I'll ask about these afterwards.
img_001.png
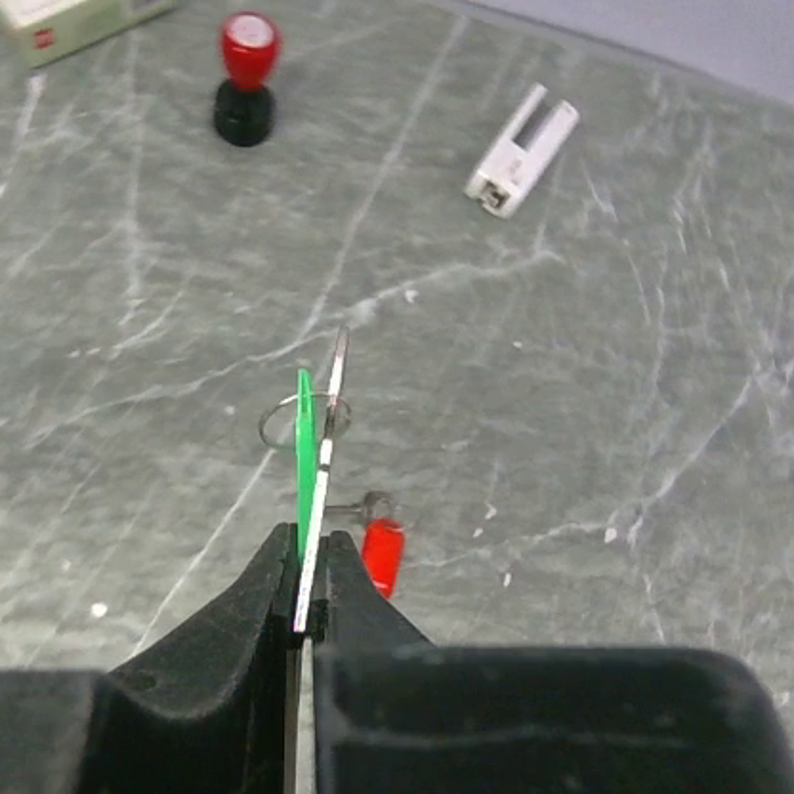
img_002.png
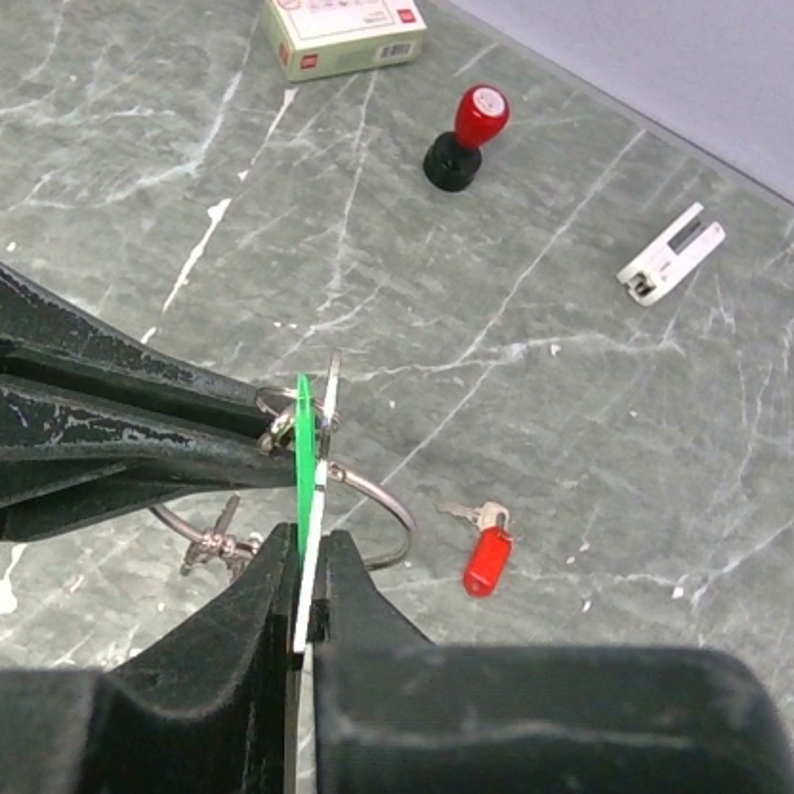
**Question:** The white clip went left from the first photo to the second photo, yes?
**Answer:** no

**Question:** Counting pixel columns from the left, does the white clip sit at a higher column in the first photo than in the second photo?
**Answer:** no

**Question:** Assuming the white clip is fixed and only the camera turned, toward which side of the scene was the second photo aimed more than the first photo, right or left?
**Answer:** left

